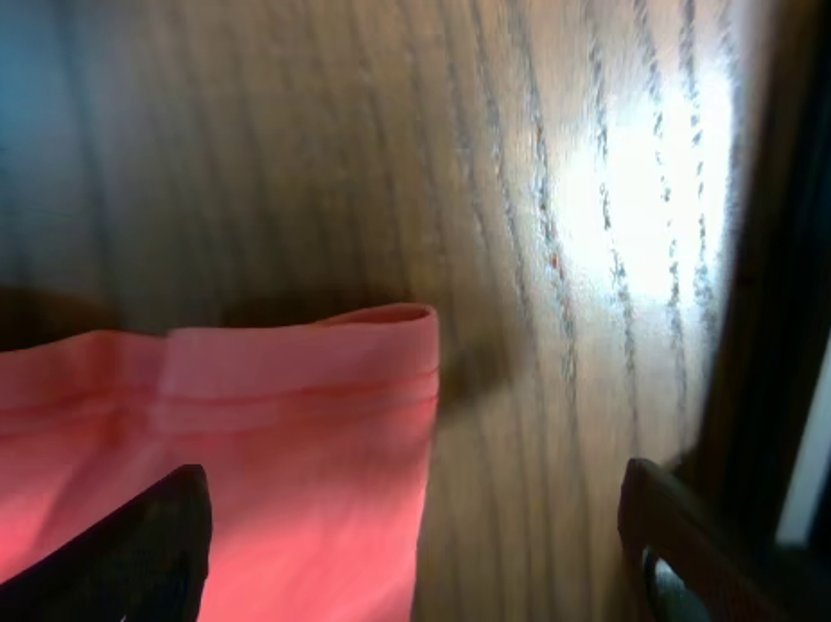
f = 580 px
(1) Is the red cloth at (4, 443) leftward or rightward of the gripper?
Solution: left
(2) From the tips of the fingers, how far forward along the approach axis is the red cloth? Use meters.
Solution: 0.02 m
